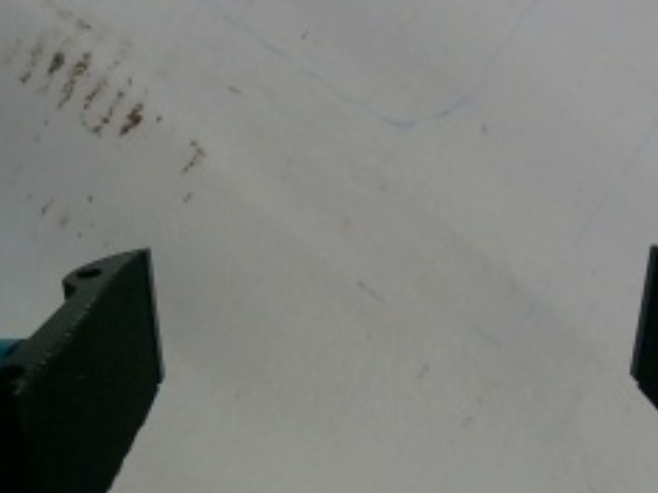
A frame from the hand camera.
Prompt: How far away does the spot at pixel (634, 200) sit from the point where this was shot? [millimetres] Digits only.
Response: 255

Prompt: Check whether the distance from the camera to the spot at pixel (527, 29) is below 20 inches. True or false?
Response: True

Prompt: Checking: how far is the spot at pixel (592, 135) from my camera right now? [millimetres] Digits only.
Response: 258

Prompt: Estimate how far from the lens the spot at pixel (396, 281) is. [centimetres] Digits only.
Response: 26.0

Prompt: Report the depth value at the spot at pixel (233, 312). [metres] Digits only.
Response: 0.264

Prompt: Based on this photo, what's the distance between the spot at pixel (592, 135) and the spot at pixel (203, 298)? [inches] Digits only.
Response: 7.1

